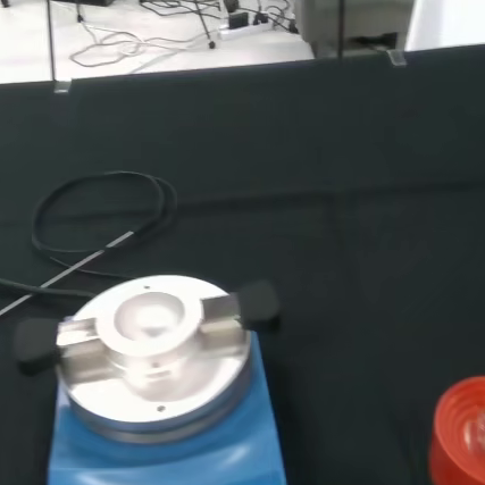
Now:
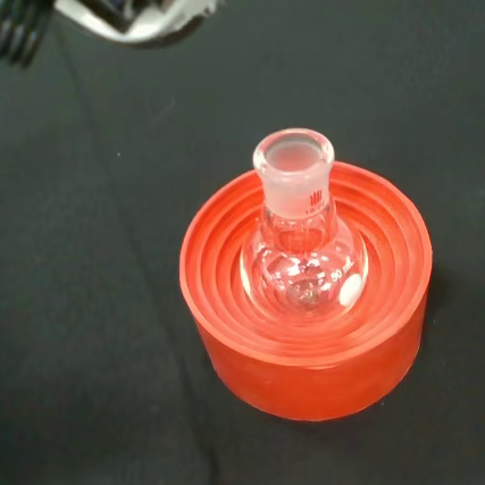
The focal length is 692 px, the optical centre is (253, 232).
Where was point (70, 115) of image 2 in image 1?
[351, 305]
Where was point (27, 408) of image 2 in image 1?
[327, 472]
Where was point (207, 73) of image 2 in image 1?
[437, 300]
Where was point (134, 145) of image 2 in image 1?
[389, 335]
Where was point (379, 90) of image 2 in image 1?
out of view
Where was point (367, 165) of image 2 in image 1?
out of view
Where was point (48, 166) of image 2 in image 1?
[337, 334]
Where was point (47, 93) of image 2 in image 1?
[336, 287]
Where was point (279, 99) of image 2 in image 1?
[482, 330]
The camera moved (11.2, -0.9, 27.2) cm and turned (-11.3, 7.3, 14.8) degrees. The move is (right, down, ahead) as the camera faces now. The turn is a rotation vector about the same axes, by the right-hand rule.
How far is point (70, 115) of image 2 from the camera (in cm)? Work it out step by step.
In image 1: (351, 305)
Lens distortion: small
Without the rotation = (351, 305) rotated by (11.3, -7.3, -14.8) degrees = (261, 153)
Parallax in x = 261 - 70 = 191 px
Pixels from centre = 261 - 253 = 8 px
Depth = (focal length * move right - pixels from centre * move ahead) / parallax = (692 * 11.2 - 8 * 27.2) / 191 = (7750.4 - 217.6) / 191 = 7532.8 / 191 = 39.4 cm
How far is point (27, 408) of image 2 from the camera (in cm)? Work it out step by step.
In image 1: (327, 472)
Lens distortion: small
Without the rotation = (327, 472) rotated by (11.3, -7.3, -14.8) degrees = (277, 313)
Parallax in x = 277 - 27 = 250 px
Pixels from centre = 277 - 253 = 24 px
Depth = (focal length * move right - pixels from centre * move ahead) / parallax = (692 * 11.2 - 24 * 27.2) / 250 = (7750.4 - 652.8) / 250 = 7097.6 / 250 = 28.4 cm
